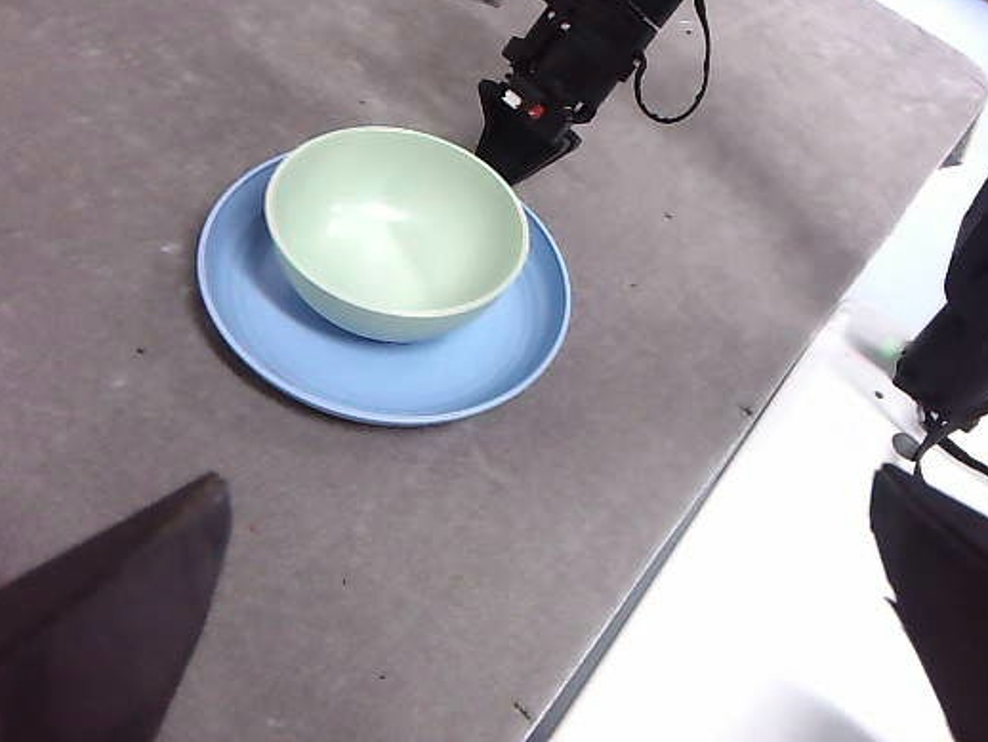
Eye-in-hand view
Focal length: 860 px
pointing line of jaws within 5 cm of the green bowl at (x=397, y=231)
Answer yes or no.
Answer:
No
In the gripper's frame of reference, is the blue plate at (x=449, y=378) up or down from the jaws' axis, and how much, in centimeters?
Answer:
Move the gripper 13.6 cm down.
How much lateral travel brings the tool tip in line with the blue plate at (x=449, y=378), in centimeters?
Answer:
That's 5.7 cm left.
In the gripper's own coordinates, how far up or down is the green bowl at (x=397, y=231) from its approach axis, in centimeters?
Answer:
Move 7.8 cm down.
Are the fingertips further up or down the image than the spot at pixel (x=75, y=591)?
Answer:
In the image, the fingertips appear further up.
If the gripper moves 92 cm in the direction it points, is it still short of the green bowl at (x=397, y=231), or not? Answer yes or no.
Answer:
No
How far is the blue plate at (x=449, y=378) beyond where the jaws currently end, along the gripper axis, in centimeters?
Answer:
30.8 cm more.
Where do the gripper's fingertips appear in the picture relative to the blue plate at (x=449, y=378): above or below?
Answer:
In the picture, the gripper's fingertips are below the blue plate at (x=449, y=378).
